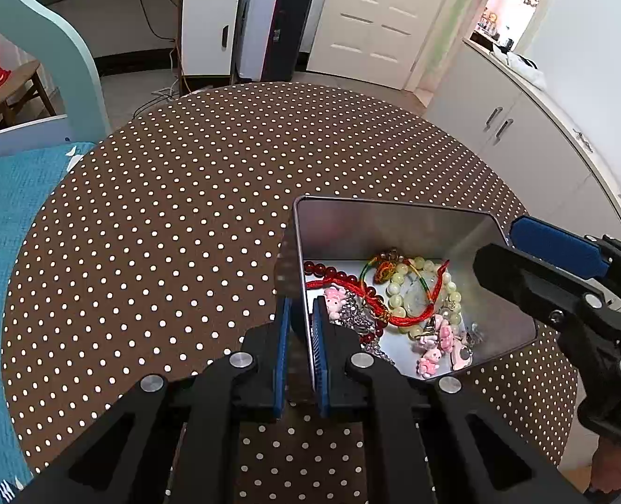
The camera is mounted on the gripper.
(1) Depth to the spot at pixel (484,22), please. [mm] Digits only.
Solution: 3310
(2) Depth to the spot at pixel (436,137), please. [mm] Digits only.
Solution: 339
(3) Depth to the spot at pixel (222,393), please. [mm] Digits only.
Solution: 65
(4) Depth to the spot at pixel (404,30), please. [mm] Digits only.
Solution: 1561
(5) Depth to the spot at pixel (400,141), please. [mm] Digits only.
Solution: 309
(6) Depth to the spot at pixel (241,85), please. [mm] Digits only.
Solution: 298
